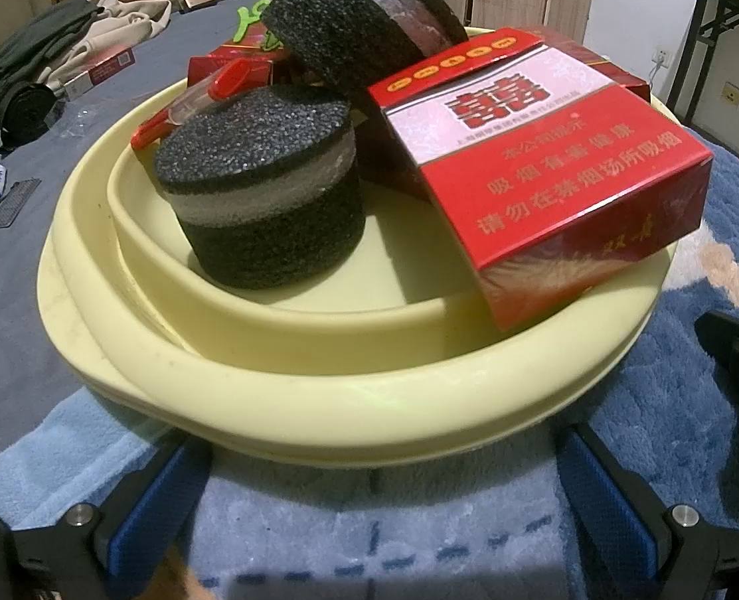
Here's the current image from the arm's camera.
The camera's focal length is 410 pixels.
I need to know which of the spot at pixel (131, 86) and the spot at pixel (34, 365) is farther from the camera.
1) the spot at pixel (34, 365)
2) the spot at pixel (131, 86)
2) the spot at pixel (131, 86)
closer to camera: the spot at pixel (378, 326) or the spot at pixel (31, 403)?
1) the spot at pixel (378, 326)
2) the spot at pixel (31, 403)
1) the spot at pixel (378, 326)
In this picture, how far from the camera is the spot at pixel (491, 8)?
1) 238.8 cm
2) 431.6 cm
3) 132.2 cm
3) 132.2 cm
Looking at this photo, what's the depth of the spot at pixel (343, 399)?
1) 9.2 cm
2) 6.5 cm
2) 6.5 cm
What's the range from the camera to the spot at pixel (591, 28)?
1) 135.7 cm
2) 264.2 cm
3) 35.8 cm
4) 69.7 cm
1) 135.7 cm
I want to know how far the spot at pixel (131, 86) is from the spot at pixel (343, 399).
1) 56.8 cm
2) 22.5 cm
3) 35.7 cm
3) 35.7 cm
